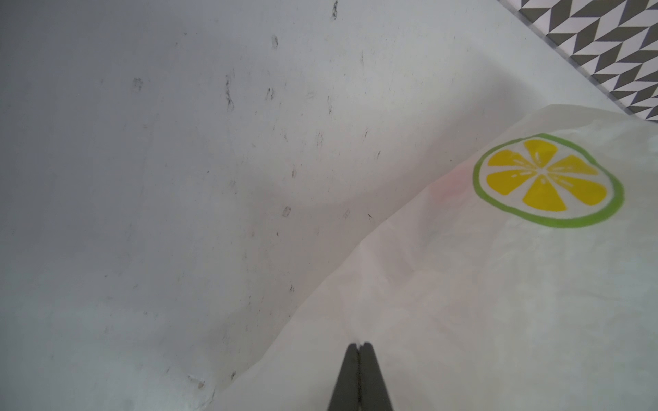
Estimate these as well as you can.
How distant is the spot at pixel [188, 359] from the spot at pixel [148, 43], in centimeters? I get 15.4 cm.
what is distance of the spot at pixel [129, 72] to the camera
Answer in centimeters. Estimated at 11.6 cm.
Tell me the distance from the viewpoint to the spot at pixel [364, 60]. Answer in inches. Somewhere near 6.5 in.
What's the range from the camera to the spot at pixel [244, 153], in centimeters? Around 13.3 cm.
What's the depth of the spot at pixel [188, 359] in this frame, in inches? About 4.7 in.
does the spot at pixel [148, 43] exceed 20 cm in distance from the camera no
